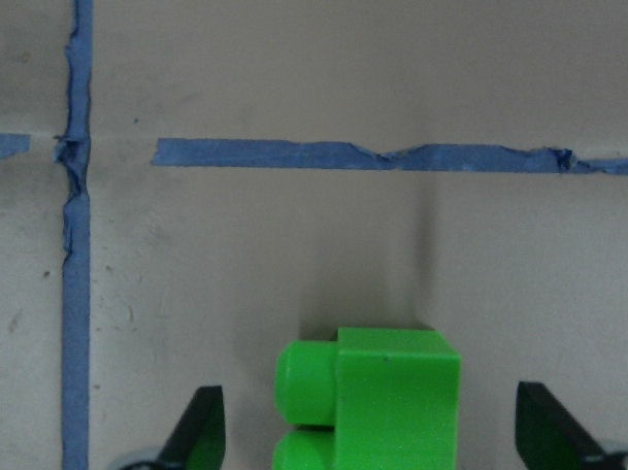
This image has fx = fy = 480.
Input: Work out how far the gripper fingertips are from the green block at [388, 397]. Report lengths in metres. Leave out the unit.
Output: 0.016
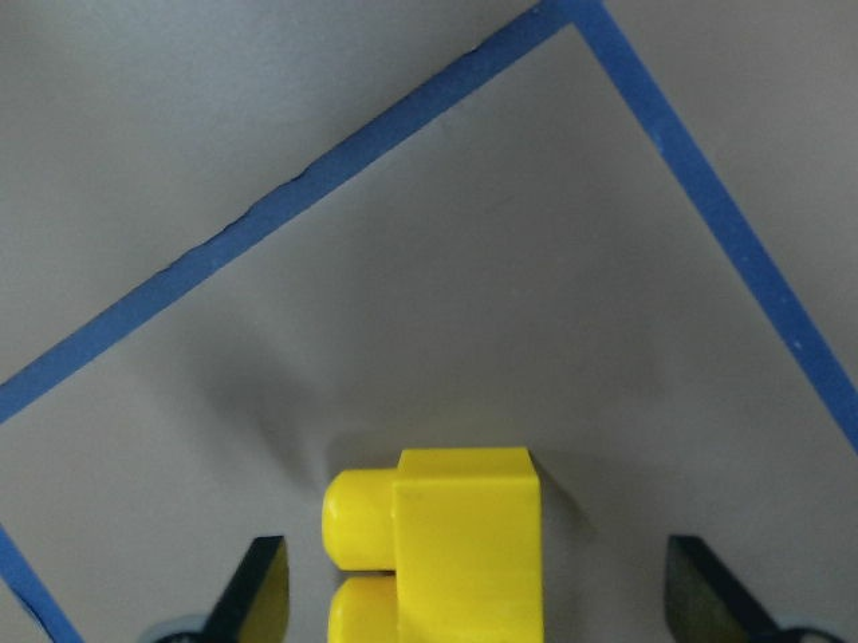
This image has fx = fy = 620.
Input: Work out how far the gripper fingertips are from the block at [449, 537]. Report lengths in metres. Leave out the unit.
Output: 0.009
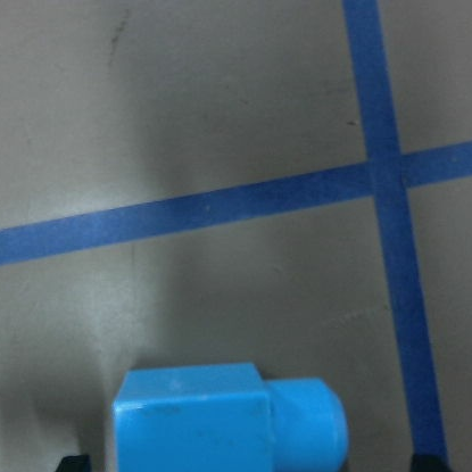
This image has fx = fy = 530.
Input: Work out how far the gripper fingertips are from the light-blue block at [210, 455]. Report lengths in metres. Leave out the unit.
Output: 0.038
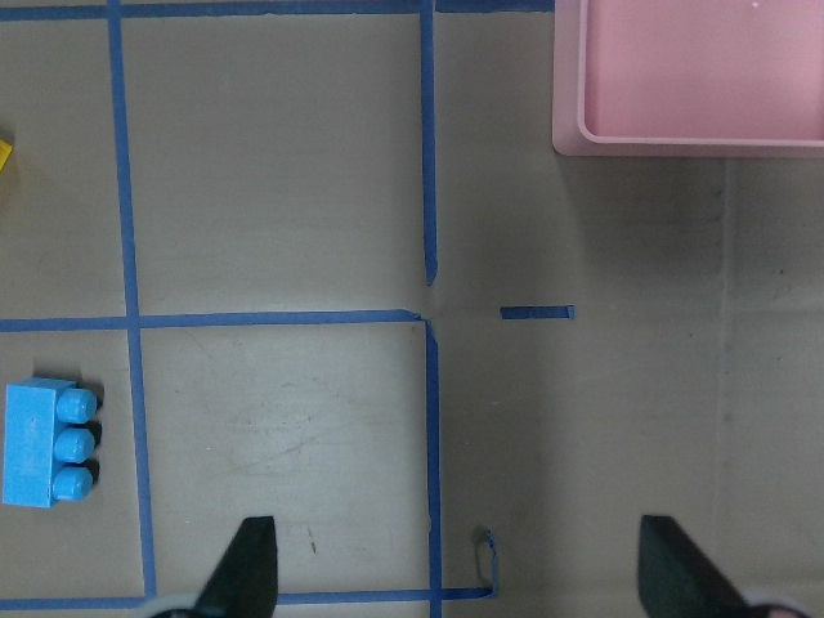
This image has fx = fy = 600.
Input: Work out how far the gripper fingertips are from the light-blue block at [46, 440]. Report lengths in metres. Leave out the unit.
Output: 0.422
